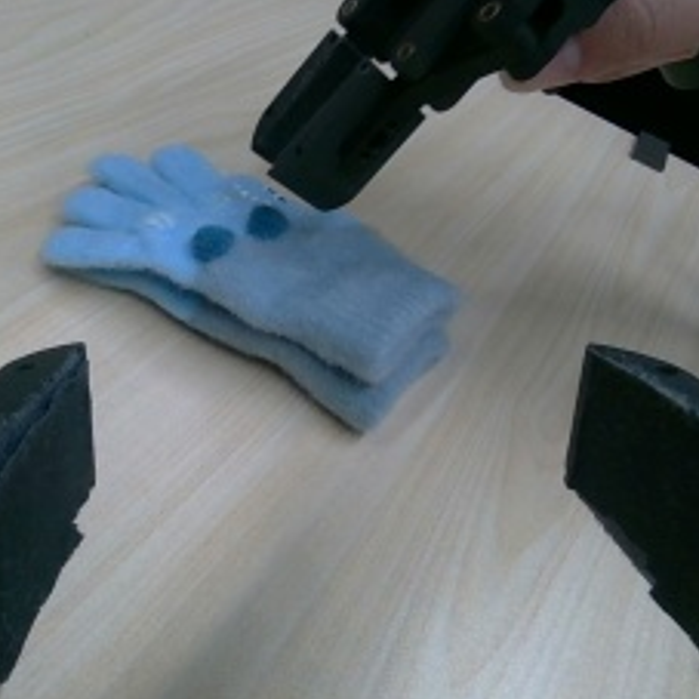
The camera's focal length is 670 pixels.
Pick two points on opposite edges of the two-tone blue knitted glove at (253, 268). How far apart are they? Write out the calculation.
Physical size ≈ 13.0 cm
Edges: (96, 184), (430, 363)
Size in the image = √((430 − 96)² + (363 − 184)²) = 379 px
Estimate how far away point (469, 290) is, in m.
0.270
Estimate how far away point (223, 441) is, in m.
0.190
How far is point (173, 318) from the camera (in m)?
0.218
